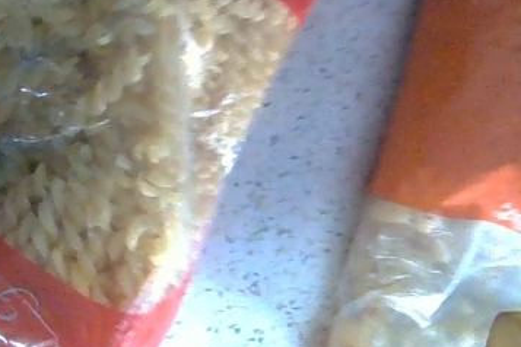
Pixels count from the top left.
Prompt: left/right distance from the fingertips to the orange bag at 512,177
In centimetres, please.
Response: 12.3 to the right

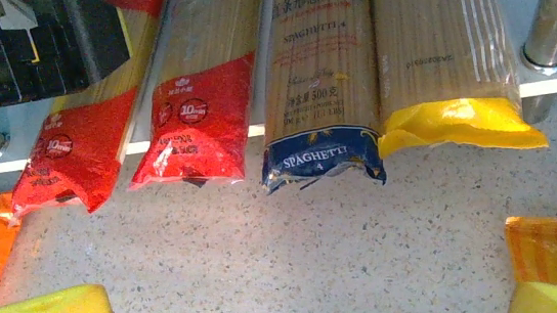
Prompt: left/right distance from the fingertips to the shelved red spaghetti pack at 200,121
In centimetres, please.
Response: 7.0 to the left

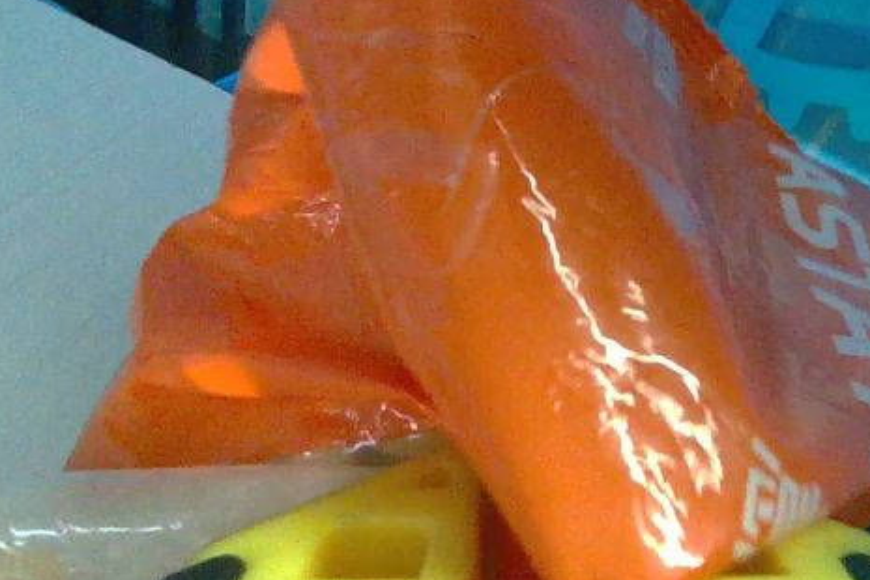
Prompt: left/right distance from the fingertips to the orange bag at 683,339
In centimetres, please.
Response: 1.2 to the right

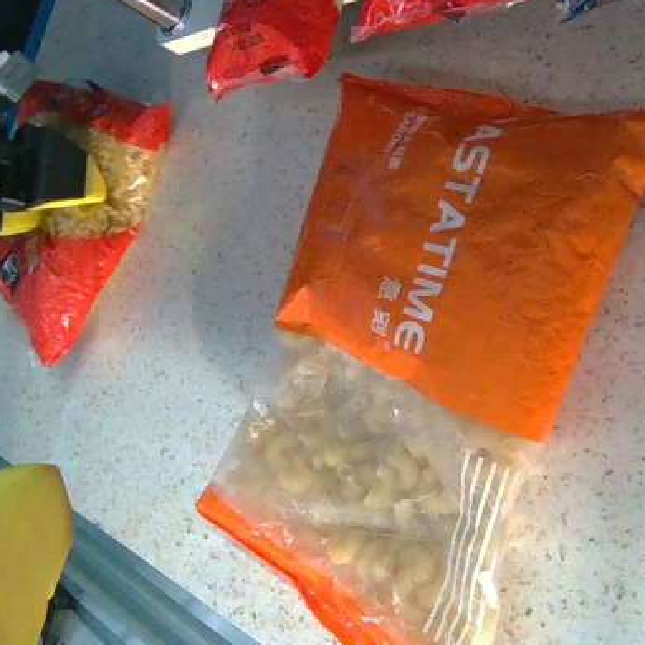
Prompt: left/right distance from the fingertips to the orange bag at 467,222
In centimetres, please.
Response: 3.6 to the right

